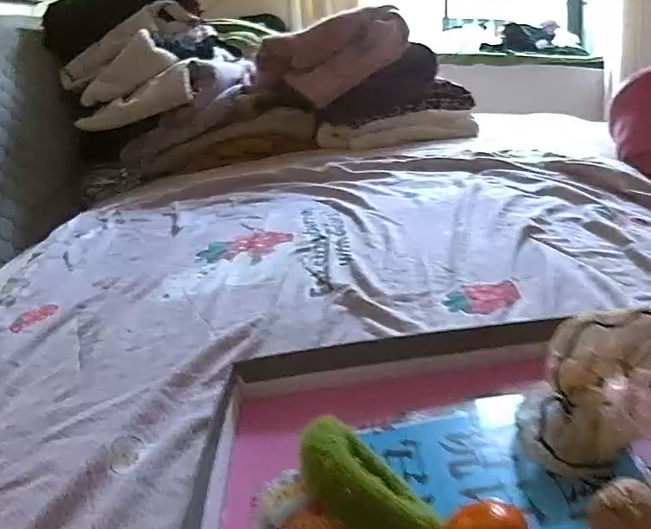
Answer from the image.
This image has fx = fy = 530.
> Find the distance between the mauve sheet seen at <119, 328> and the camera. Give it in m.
approximately 0.49 meters
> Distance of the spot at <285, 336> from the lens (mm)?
approximately 427 millimeters
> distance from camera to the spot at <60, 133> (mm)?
approximately 1186 millimeters
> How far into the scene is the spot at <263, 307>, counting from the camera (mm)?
approximately 479 millimeters
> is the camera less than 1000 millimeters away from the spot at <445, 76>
no
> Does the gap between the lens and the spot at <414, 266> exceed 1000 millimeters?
no
